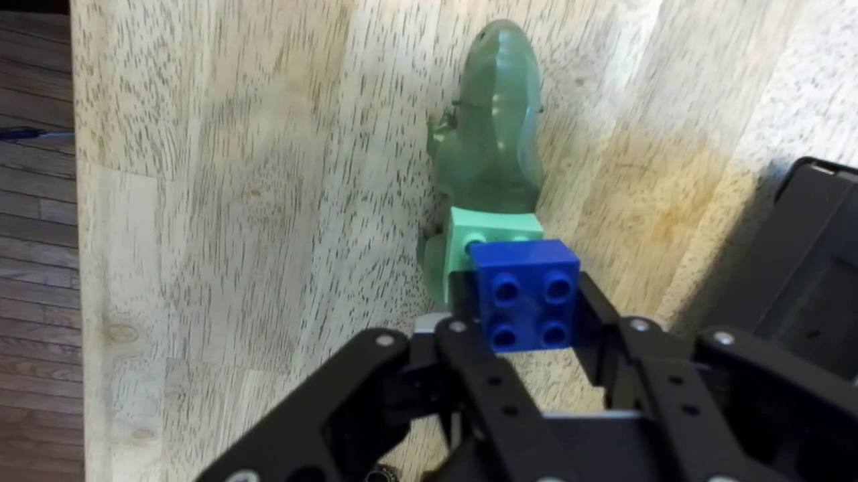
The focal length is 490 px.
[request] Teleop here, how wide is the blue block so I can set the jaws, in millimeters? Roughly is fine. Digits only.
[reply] 29
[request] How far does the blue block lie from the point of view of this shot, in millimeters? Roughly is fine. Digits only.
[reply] 148
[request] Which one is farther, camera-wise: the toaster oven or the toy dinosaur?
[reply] toaster oven
